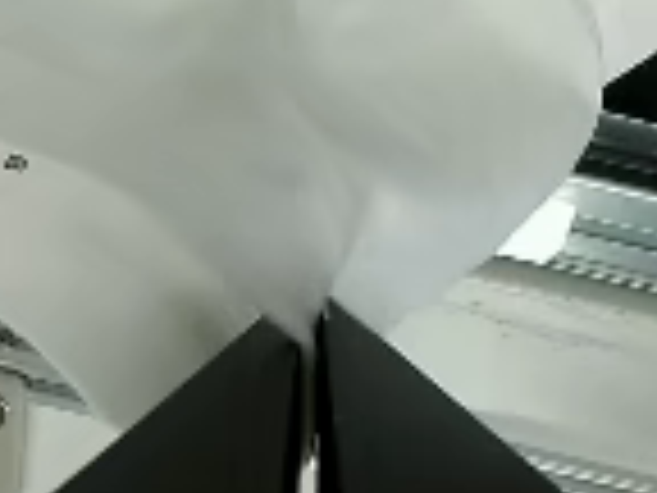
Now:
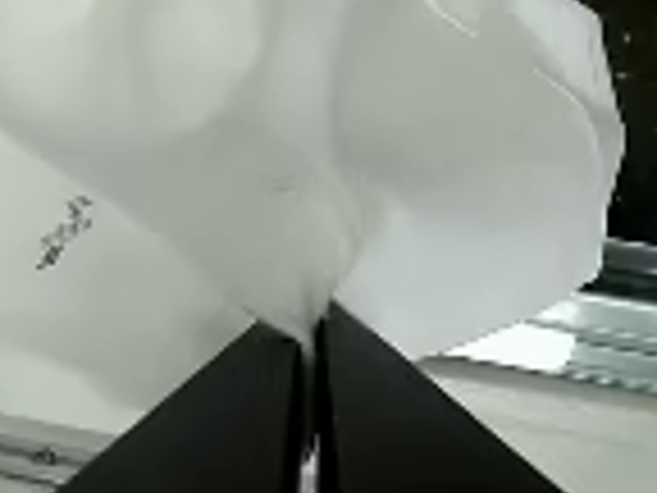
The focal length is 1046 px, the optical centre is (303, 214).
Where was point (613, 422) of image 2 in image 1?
out of view
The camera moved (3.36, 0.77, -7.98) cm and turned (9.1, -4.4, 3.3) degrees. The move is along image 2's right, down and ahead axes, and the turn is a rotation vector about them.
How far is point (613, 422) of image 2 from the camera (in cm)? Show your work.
Match in image 1: out of view, so can't triangulate
Depth ≈ 43.7 cm
